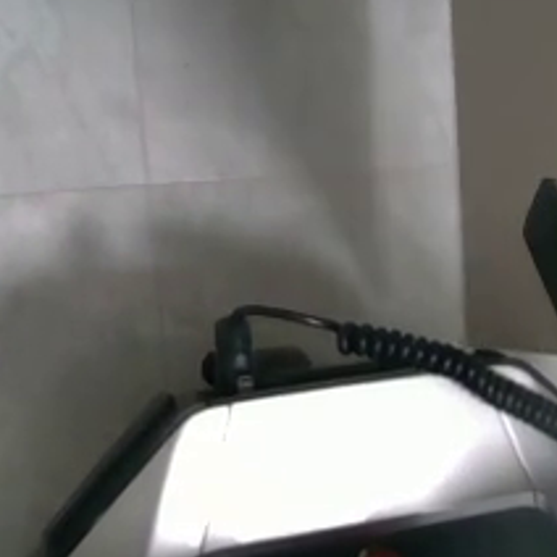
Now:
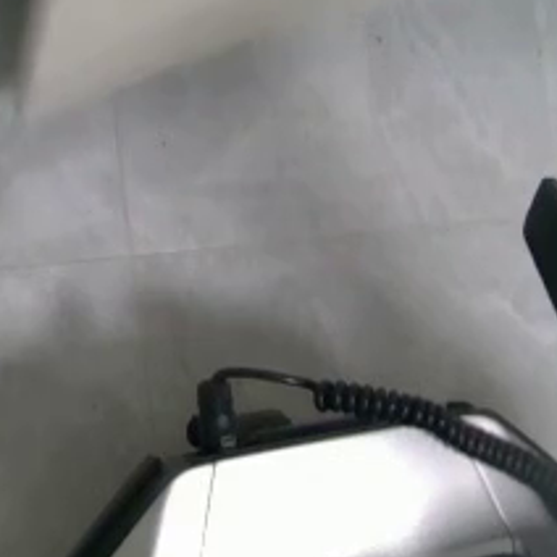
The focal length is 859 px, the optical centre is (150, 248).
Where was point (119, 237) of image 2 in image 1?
[134, 164]
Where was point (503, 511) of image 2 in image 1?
[526, 463]
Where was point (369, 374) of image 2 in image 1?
[394, 316]
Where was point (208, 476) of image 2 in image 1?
[223, 419]
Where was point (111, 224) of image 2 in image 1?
[127, 150]
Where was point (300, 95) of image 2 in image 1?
[331, 18]
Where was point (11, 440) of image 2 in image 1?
[18, 370]
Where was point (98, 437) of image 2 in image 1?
[107, 370]
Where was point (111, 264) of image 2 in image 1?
[125, 192]
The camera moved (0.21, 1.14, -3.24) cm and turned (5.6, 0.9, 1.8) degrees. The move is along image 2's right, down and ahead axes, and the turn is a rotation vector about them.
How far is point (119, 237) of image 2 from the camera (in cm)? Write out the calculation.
Same point in image 1: (134, 164)
Lens distortion: small
With the camera's turn undone = (134, 164) rotated by (-5.6, -0.9, -1.8) degrees = (119, 249)
Parallax in y = 249 - 237 = 12 px
Pixels from centre = 249 - 248 = 1 px
Depth = (focal length × move down - pixels from centre × move ahead) / parallax = (859 × 1.14 - 1 × (-3.24)) / 12 = (979.26 - (-3.24)) / 12 = 982.5 / 12 = 81.9 cm
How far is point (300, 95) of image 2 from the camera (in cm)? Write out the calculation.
Same point in image 1: (331, 18)
Lens distortion: small
With the camera's turn undone = (331, 18) rotated by (-5.6, -0.9, -1.8) degrees = (307, 101)
Parallax in x = 307 - 300 = 7 px, too small to triangulate
Depth ≈ 86.9 cm
